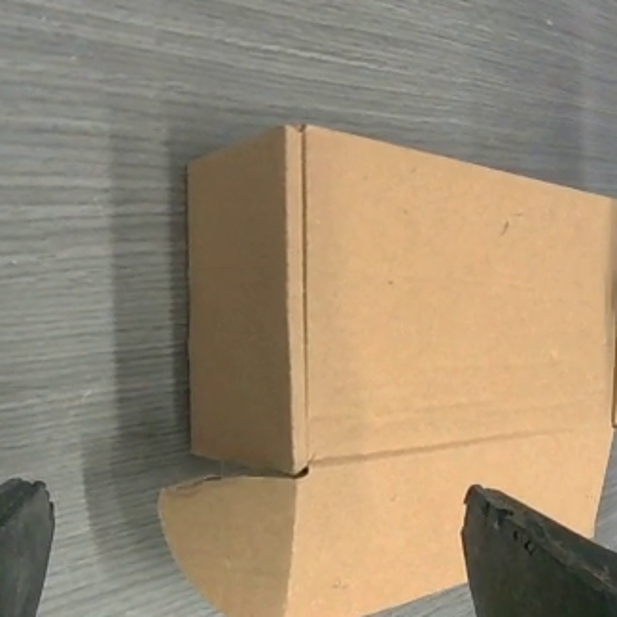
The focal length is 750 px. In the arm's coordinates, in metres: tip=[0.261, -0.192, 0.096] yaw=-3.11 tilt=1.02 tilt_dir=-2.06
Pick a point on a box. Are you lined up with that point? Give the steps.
Box: pixel (411, 315)
Going straight down, the gripper lands at: (75, 462)
Error right in the picture ≈ 0.081 m
Error up in the picture ≈ 0.042 m
Picture right, in the arm's axes = (cos(yaw), sin(yaw)) = (cos(-3.11), sin(-3.11)) = (-1.000, -0.032)
Picture up, in the arm's axes = (-sin(yaw), cos(yaw)) = (0.032, -1.000)
Move = error right * picture right + error up * picture up = 0.081 * (-1.000, -0.032) + 0.042 * (0.032, -1.000) = (-0.080, -0.045) m
Target = tip + move = (0.261, -0.192) + (-0.080, -0.045) = (0.181, -0.237) m
Distance to move = sqrt((-0.080)^2 + (-0.045)^2) = 0.092 m
Lined up (within 0.02 m)? 0.092 >= 0.02, so no
